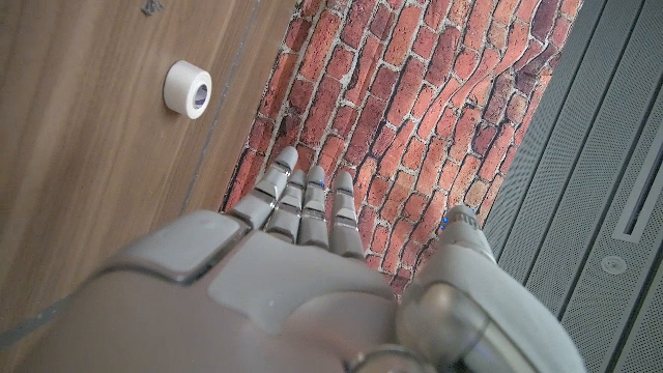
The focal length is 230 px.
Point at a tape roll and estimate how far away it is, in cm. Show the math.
Location: (188, 86)
Edge pixels: (176, 111), (198, 68)
Size in the image = √((198 - 176)² + (111 - 68)²) = 48 px
True size ≈ 5.0 cm
Depth = focal length · true size / size in the image = 230 · 5.0 / 48 = 24.0 cm
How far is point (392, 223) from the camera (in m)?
0.806
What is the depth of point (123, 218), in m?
0.258
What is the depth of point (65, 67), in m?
0.146
